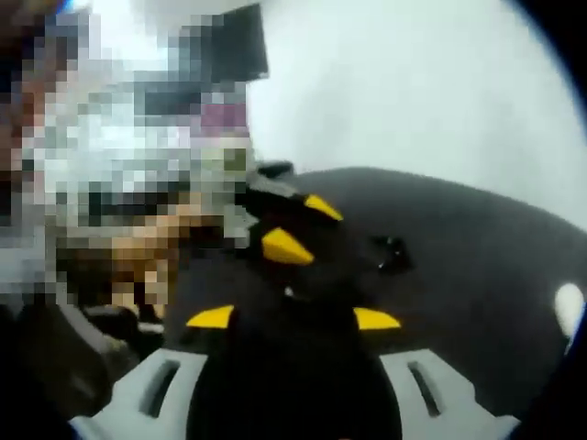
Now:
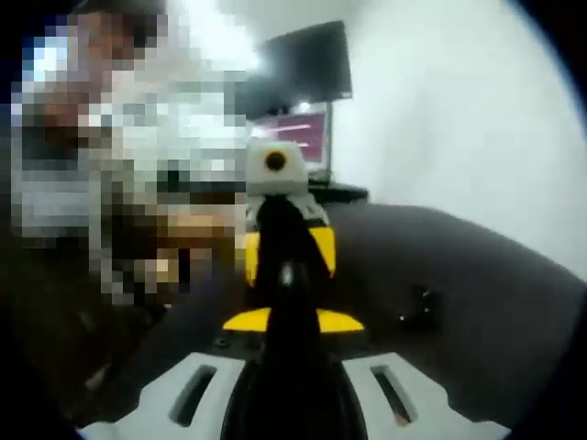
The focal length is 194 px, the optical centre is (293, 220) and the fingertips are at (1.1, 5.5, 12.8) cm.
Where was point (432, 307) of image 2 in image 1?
[401, 249]
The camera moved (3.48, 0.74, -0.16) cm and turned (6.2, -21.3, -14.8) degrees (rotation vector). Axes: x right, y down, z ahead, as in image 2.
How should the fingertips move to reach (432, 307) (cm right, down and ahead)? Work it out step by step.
Same point in image 1: (401, 249)
Lens distortion: too large to triangulate
Depth by eye ≈ 12.9 cm
Right of the camera ≈ 12.4 cm
Down from the camera ≈ 7.8 cm
Offset = (right, down, depth) - fingertips = (12.4, 7.8, 12.9) - (1.1, 5.5, 12.8) = (11.3, 2.3, 0.1) cm
Would the fingertips close on that exact spot? no
